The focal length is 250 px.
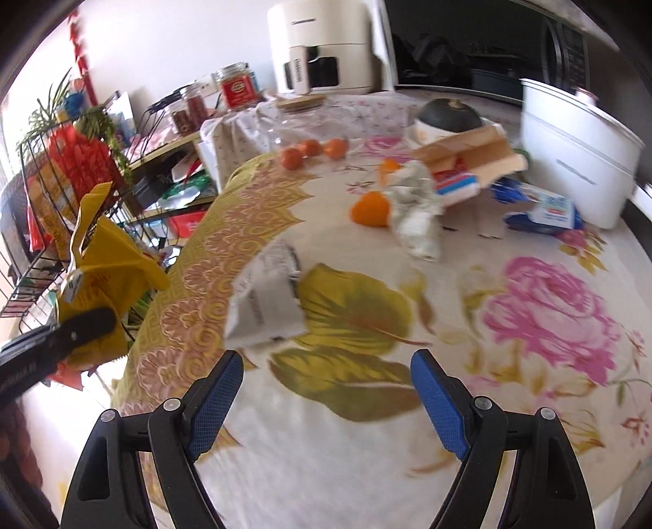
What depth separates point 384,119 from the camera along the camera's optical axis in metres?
0.420

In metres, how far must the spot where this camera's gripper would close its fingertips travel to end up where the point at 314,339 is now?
0.059

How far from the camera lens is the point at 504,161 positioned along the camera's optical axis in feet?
0.628

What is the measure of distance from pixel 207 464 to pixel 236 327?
11.1cm

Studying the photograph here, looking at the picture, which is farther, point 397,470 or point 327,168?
point 327,168

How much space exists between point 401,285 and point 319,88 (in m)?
0.488

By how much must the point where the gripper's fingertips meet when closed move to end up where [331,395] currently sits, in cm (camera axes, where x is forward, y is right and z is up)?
(2.7, 0.2, -3.6)

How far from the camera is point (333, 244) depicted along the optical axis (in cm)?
25.5

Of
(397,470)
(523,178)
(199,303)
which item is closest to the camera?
(397,470)

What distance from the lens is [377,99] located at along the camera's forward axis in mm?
392

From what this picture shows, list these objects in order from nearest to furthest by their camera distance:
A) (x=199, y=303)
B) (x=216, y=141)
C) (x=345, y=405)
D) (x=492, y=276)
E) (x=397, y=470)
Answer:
(x=397, y=470) < (x=345, y=405) < (x=492, y=276) < (x=199, y=303) < (x=216, y=141)

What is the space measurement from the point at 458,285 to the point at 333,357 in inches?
4.81

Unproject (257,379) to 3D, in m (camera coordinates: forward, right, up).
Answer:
(0.171, -0.051, -0.069)

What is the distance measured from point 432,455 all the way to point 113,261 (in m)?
0.236

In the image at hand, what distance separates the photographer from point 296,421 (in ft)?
0.485

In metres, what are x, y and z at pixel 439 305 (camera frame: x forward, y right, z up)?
(0.188, 0.090, -0.015)

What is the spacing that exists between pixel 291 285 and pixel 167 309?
0.500ft

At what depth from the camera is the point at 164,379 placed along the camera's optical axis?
17.9 centimetres

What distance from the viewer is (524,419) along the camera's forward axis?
0.059 metres

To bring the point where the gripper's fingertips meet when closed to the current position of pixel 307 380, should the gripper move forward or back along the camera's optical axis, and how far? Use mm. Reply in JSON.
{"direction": "forward", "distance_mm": 37}

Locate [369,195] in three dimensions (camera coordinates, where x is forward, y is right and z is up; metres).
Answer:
(0.251, 0.044, 0.095)

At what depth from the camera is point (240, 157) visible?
1.764 ft

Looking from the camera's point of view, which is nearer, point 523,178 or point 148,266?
point 148,266

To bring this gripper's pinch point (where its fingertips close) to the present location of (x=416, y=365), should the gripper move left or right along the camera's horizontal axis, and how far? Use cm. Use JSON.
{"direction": "right", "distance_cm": 4.0}

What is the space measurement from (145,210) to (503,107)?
1.210m

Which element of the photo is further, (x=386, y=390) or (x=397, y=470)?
(x=386, y=390)

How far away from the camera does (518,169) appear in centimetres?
17.8
